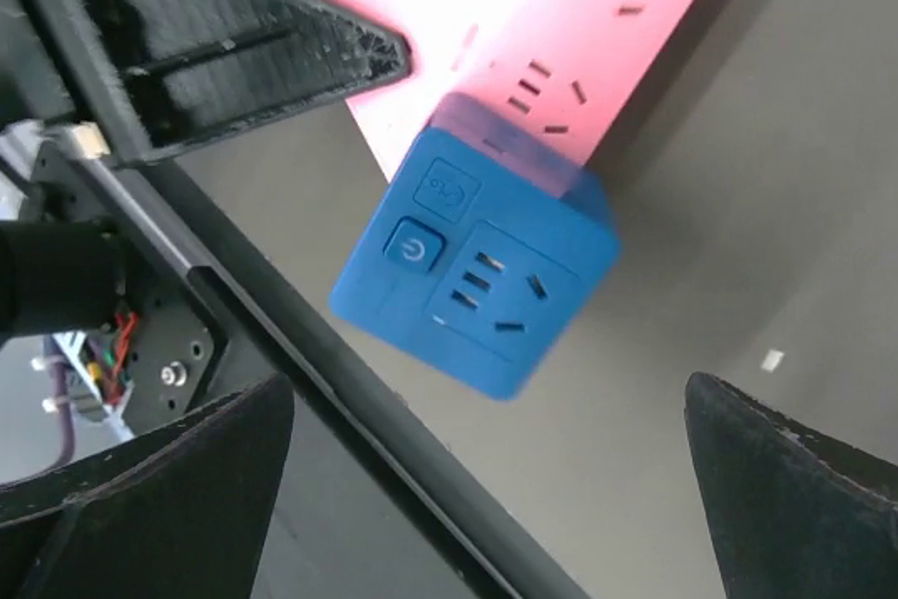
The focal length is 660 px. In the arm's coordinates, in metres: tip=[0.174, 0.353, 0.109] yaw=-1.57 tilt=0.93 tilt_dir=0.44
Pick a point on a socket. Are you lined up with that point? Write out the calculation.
Socket: pixel (535, 0)
Going straight down, the gripper lands at: (529, 373)
Gap right in the image ≈ -0.012 m
Gap up in the image ≈ 0.105 m
Image right, in the arm's axes = (cos(yaw), sin(yaw)) = (cos(-1.57), sin(-1.57)) = (0.001, -1.000)
Image up, in the arm's axes = (-sin(yaw), cos(yaw)) = (1.000, 0.001)
Move = gap right × image right + gap up × image up = -0.012 × (0.001, -1.000) + 0.105 × (1.000, 0.001) = (0.105, 0.012) m
Target = tip + move = (0.174, 0.353) + (0.105, 0.012) = (0.279, 0.365) m
Distance to move = √(0.105² + 0.012²) = 0.106 m
Lined up (within 0.02 m)? 0.106 ≥ 0.02, so no
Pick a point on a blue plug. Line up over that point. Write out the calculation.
Blue plug: pixel (489, 243)
Going straight down, the gripper lands at: (529, 373)
Gap right in the image ≈ -0.004 m
Gap up in the image ≈ 0.033 m
Image right, in the arm's axes = (cos(yaw), sin(yaw)) = (cos(-1.57), sin(-1.57)) = (0.001, -1.000)
Image up, in the arm's axes = (-sin(yaw), cos(yaw)) = (1.000, 0.001)
Move = gap right × image right + gap up × image up = -0.004 × (0.001, -1.000) + 0.033 × (1.000, 0.001) = (0.033, 0.004) m
Target = tip + move = (0.174, 0.353) + (0.033, 0.004) = (0.207, 0.357) m
Distance to move = √(0.033² + 0.004²) = 0.033 m
Lined up to begin with (within 0.02 m)? 0.033 ≥ 0.02, so no
